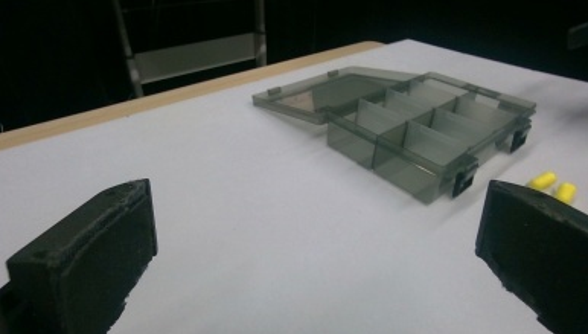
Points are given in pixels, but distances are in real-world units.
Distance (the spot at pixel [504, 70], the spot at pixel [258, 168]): 49 centimetres
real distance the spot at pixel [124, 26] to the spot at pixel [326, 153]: 150 centimetres
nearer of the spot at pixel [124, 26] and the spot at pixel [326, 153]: the spot at pixel [326, 153]
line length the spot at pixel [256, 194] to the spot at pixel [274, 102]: 17 centimetres
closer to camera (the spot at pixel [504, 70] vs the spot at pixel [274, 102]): the spot at pixel [274, 102]
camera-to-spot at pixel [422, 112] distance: 36 centimetres
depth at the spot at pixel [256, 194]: 30 centimetres
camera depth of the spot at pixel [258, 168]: 33 centimetres
